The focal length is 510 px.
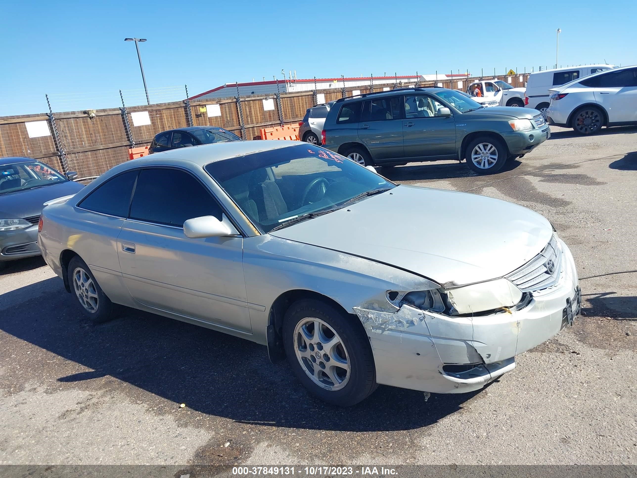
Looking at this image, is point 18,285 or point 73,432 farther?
point 18,285

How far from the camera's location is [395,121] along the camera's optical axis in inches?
441

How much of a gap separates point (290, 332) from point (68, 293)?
4.07 m

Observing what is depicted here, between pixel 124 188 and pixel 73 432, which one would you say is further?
pixel 124 188

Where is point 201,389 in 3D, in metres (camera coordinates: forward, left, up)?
(3.73, 0.85, -1.10)

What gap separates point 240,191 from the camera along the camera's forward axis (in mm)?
3916

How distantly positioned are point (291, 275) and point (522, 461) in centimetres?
165

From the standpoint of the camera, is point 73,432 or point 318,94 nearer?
point 73,432

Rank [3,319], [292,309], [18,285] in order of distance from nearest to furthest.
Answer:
[292,309] < [3,319] < [18,285]

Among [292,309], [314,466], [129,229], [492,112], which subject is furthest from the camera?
[492,112]

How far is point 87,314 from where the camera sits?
17.1ft

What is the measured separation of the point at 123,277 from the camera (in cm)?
454

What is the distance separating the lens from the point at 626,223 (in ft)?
21.1

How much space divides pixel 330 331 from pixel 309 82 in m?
49.0

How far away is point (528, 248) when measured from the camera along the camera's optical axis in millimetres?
3215

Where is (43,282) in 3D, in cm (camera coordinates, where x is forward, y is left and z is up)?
(688, 369, -59)

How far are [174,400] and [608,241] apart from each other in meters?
4.99

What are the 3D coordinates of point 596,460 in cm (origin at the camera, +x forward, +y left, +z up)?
(260, -141, -112)

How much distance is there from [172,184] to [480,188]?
6.58 metres

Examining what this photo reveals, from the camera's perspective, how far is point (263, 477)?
2.78m

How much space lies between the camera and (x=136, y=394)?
377 centimetres

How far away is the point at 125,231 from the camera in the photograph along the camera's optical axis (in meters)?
4.43

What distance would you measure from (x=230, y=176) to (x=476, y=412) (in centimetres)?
244
